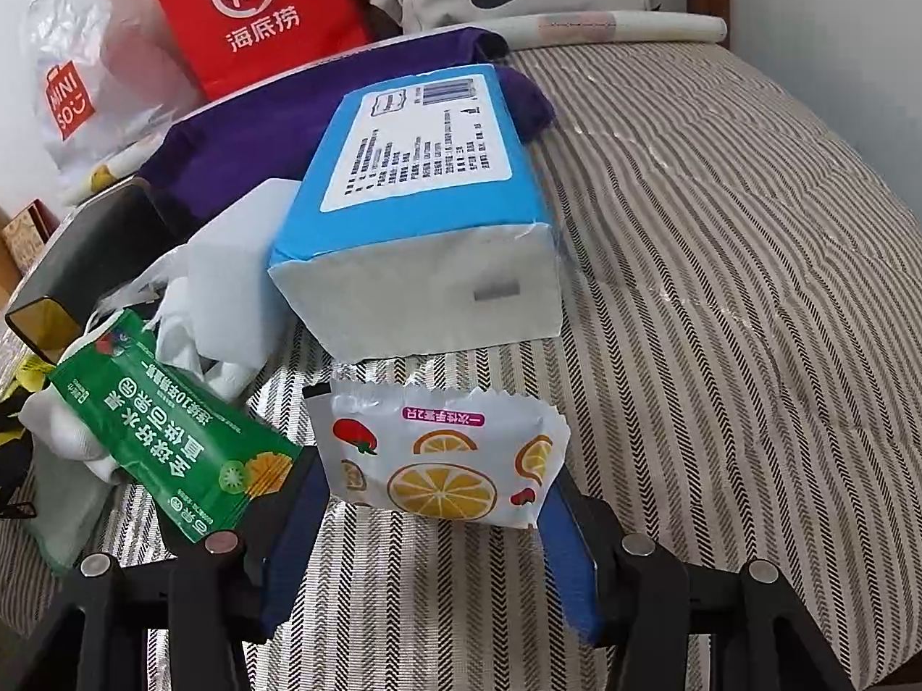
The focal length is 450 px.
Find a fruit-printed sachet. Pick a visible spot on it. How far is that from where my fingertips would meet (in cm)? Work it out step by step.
Where the fingertips would meet: pixel (434, 465), depth ≈ 12.9 cm
Fruit-printed sachet: pixel (431, 453), depth ≈ 10.0 cm
Ahead = object depth - fingertip depth = 10.0 - 12.9 = -2.9 cm
Right of the fingertips ≈ -0.1 cm
Down from the fingertips ≈ -1.1 cm
Distance = √(ahead² + right² + down²) = √((-2.9)² + (-0.1)² + (-1.1)²) = 3.1 cm
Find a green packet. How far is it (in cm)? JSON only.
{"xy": [194, 450], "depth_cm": 14.6}
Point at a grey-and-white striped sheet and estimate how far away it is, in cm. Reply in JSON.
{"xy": [773, 374], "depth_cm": 12.9}
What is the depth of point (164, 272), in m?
0.202
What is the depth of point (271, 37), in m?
0.418
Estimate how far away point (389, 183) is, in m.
0.141
